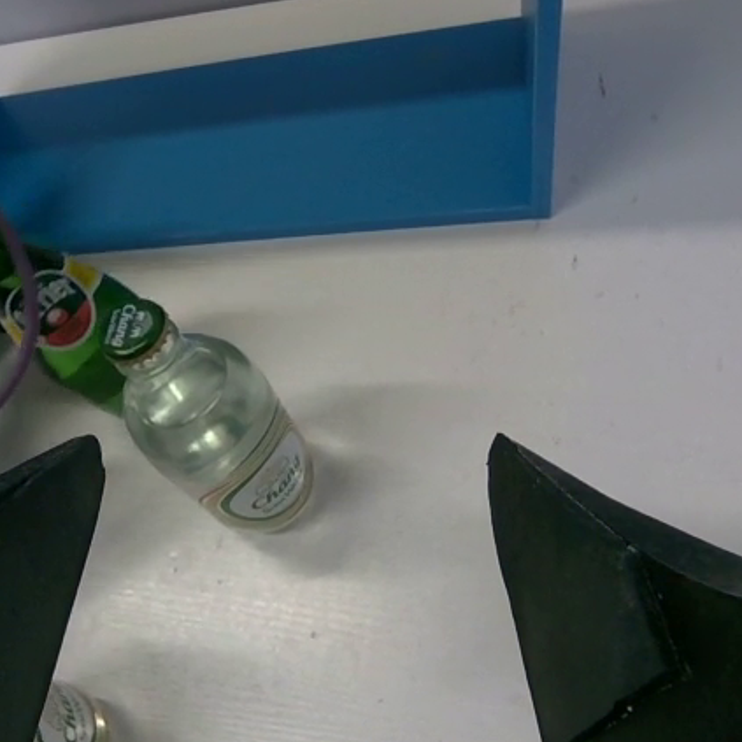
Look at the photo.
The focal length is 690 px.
gripper opening for the bottle at (206, 418)	60 millimeters
